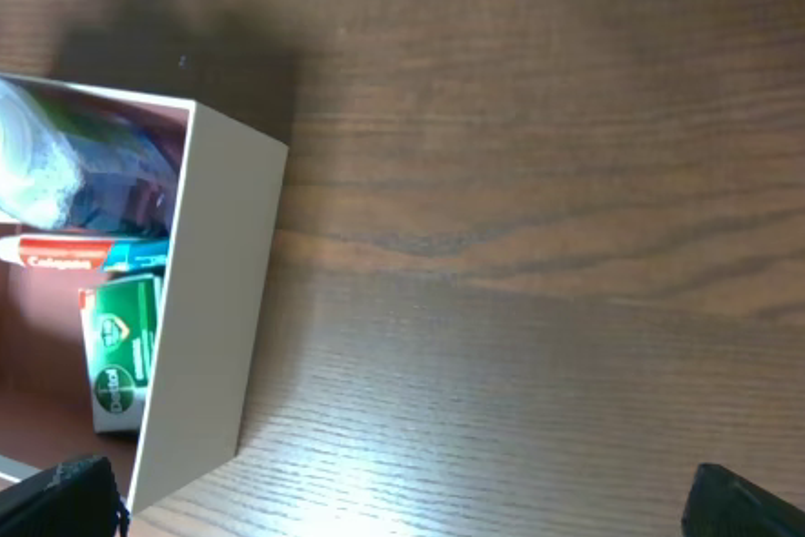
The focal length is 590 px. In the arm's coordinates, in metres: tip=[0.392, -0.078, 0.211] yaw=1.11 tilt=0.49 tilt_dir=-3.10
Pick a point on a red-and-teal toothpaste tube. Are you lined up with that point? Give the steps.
Red-and-teal toothpaste tube: at (31, 250)
Going straight down, the gripper lands at: (501, 358)
Gap right in the image ~ -0.281 m
Gap up in the image ~ 0.060 m
Image right, in the arm's axes = (cos(yaw), sin(yaw)) = (cos(1.11), sin(1.11)) = (0.445, 0.896)
Image up, in the arm's axes = (-sin(yaw), cos(yaw)) = (-0.896, 0.445)
Move = gap right * image right + gap up * image up = -0.281 * (0.445, 0.896) + 0.060 * (-0.896, 0.445) = (-0.179, -0.225) m
New position = tip + move = (0.392, -0.078) + (-0.179, -0.225) = (0.213, -0.303) m
Length of the move = sqrt((-0.179)**2 + (-0.225)**2) = 0.288 m
Lined up (within 0.02 m)? 0.288 >= 0.02, so no
